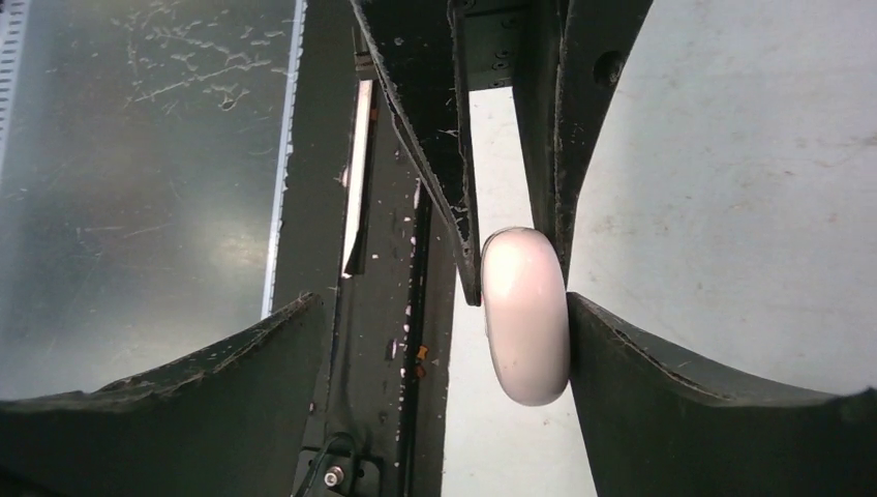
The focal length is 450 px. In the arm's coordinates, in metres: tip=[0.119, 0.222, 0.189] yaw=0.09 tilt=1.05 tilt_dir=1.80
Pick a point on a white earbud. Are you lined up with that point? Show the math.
White earbud: pixel (521, 276)
Going straight down, the gripper lands at: (501, 310)
Error right in the picture ~ 0.029 m
Error up in the picture ~ 0.005 m
Picture right, in the arm's axes = (cos(yaw), sin(yaw)) = (cos(0.09), sin(0.09)) = (0.996, 0.090)
Picture up, in the arm's axes = (-sin(yaw), cos(yaw)) = (-0.090, 0.996)
Move = error right * picture right + error up * picture up = 0.029 * (0.996, 0.090) + 0.005 * (-0.090, 0.996) = (0.028, 0.008) m
Target = tip + move = (0.119, 0.222) + (0.028, 0.008) = (0.147, 0.230) m
Distance to move = sqrt(0.028**2 + 0.008**2) = 0.029 m
Lined up (within 0.02 m)? 0.029 >= 0.02, so no
